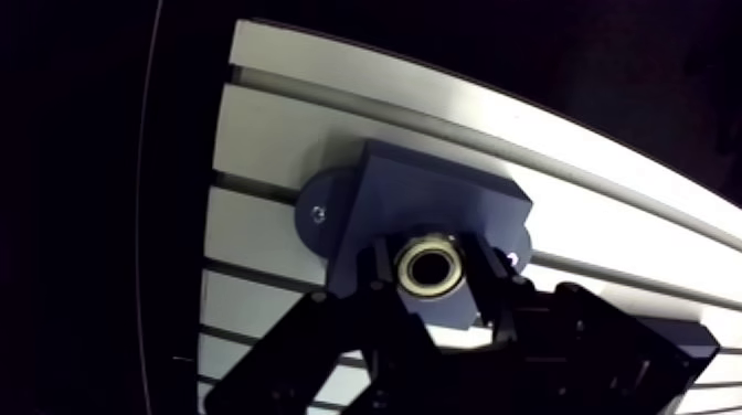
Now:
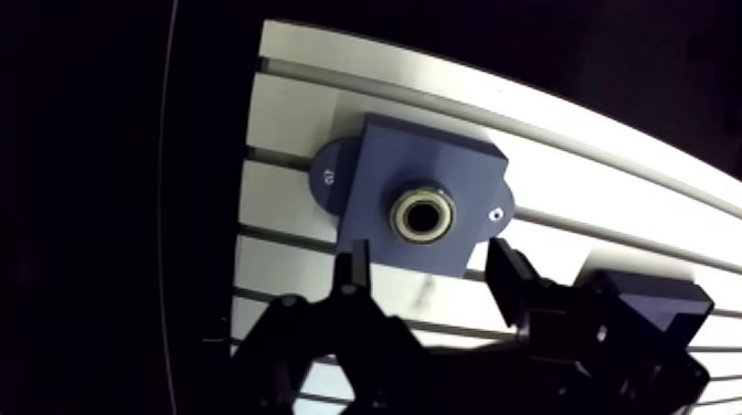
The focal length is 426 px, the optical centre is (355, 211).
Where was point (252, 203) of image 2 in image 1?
[221, 236]
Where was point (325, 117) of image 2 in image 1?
[314, 141]
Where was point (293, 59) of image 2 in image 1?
[278, 68]
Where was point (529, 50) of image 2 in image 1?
[560, 72]
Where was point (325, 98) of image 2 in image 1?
[314, 119]
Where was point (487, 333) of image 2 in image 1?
hidden
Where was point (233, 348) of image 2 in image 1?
[201, 383]
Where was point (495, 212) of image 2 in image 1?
[509, 257]
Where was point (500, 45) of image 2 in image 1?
[528, 65]
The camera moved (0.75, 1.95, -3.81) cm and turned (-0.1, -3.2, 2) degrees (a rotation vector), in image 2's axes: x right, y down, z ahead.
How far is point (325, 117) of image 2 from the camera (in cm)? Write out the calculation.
In image 1: (314, 141)
Lens distortion: small
With the camera's turn undone = (314, 141) rotated by (0.1, 3.2, -2) degrees = (335, 142)
Shift in y = 142 − 117 = 25 px
Pixels from centre = 142 − 211 = -69 px
Depth = (focal length × move down − pixels from centre × move ahead) / shift = (426 × 1.95 − (-69) × (-3.81)) / 25 = (830.7 − 262.89) / 25 = 567.81 / 25 = 22.7 cm
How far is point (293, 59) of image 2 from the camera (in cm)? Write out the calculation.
In image 1: (278, 68)
Lens distortion: too large to triangulate
Depth ≈ 20.6 cm
